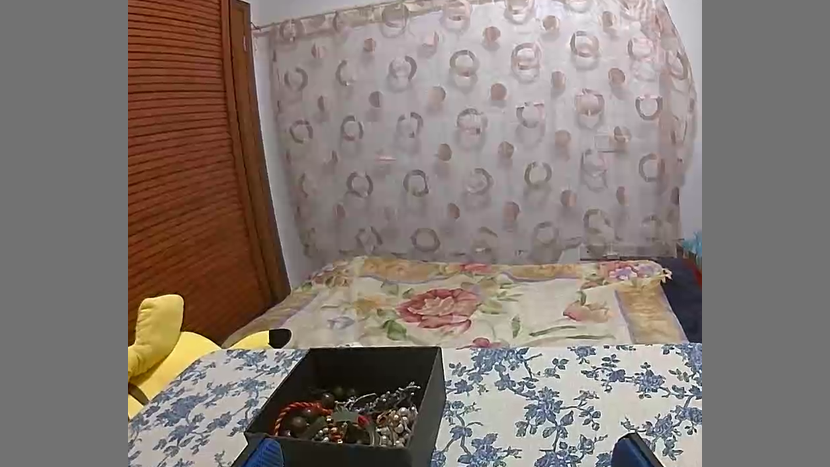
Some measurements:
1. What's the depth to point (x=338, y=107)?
It's 2.21 m away.
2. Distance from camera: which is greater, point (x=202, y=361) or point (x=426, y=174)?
Point (x=426, y=174), I'd say.
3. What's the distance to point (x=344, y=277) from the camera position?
Depth: 1.47 m.
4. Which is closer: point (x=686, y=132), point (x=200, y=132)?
That would be point (x=200, y=132).
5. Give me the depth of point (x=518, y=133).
About 2.04 m from the camera.
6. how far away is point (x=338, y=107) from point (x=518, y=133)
0.98 m or so.
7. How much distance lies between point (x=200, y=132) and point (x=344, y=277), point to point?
0.73 m
